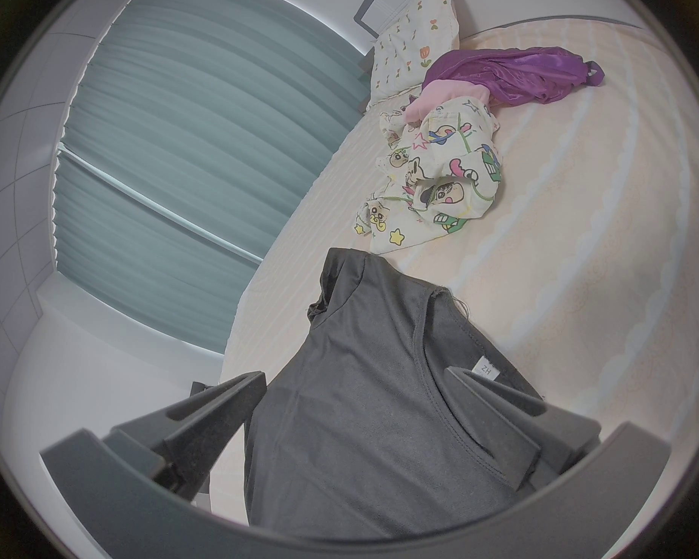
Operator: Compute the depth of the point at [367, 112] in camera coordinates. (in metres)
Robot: Somewhere near 0.909 metres.
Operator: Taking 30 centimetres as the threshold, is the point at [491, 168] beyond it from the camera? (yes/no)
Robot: no
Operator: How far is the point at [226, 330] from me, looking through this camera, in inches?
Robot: Depth: 79.2 inches.
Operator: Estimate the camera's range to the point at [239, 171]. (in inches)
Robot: Estimated at 46.5 inches.
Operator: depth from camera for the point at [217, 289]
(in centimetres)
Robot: Its depth is about 167.7 centimetres.
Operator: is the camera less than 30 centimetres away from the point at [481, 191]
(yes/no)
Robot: yes
